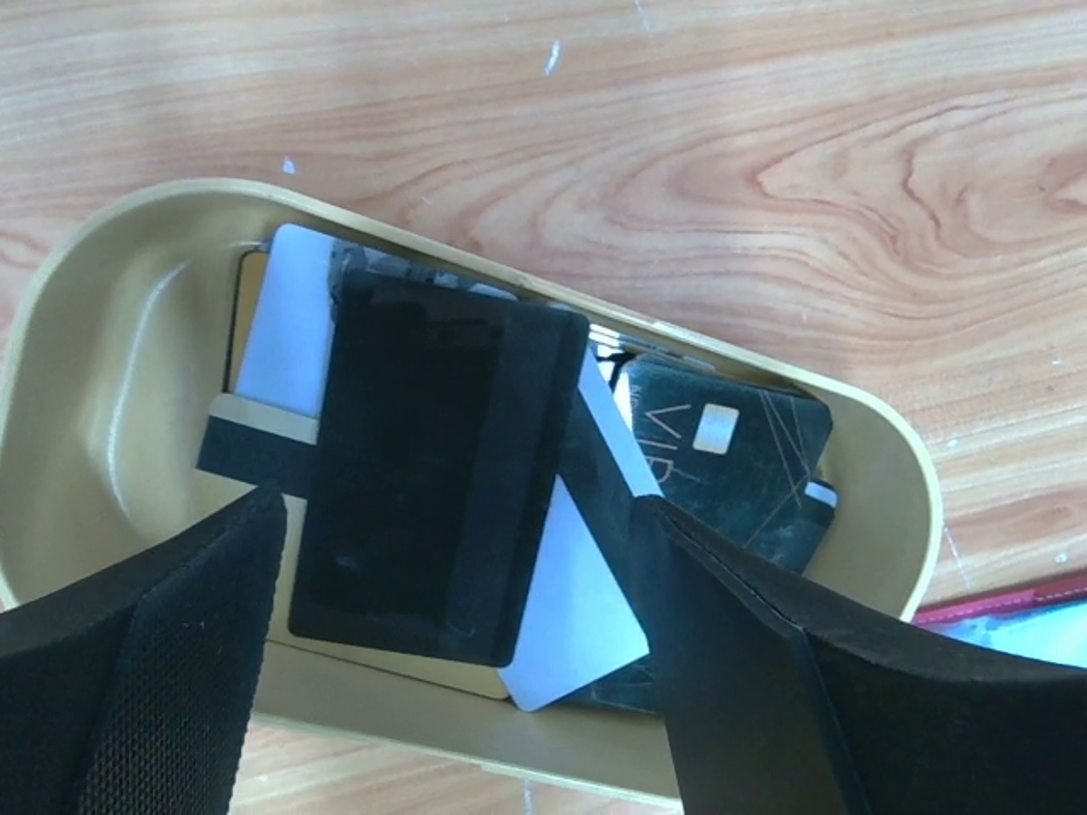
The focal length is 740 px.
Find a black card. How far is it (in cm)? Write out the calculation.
Pixel: (456, 364)
Opposite edges: (405, 653), (465, 293)
Size in pixels = sqrt((465 - 405)^2 + (653 - 293)^2) = 365 px
Physical size ≈ 7.9 cm
Depth = focal length * physical size / size in pixels = 740 * 7.9 / 365 = 16.0 cm
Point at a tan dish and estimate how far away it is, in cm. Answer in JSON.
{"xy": [90, 491], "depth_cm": 16.8}
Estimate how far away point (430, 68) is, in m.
0.163
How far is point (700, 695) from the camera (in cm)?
10.8
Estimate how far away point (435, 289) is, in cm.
14.4
